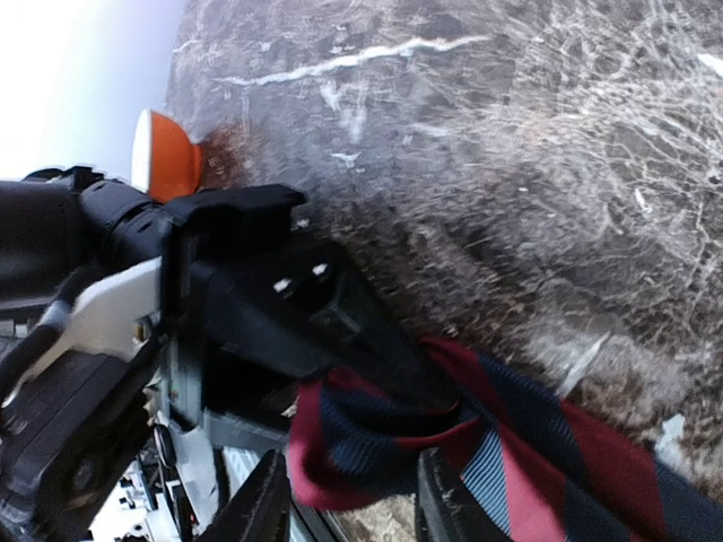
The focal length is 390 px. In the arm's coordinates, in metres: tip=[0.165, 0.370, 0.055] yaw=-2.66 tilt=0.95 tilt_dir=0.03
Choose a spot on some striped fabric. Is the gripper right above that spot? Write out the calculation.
Striped fabric: pixel (550, 473)
Going straight down, the gripper lands at: (462, 414)
Gap right in the picture ≈ 0.038 m
Gap up in the picture ≈ -0.004 m
Picture right, in the arm's axes = (cos(yaw), sin(yaw)) = (cos(-2.66), sin(-2.66)) = (-0.886, -0.463)
Picture up, in the arm's axes = (-sin(yaw), cos(yaw)) = (0.463, -0.886)
Move = gap right · picture right + gap up · picture up = 0.038 · (-0.886, -0.463) + (-0.004) · (0.463, -0.886) = (-0.036, -0.014) m
Goal = tip + move = (0.165, 0.370) + (-0.036, -0.014) = (0.129, 0.356) m
Length of the move = √((-0.036)² + (-0.014)²) = 0.039 m
Lined up (within 0.02 m)? 0.039 ≥ 0.02, so no
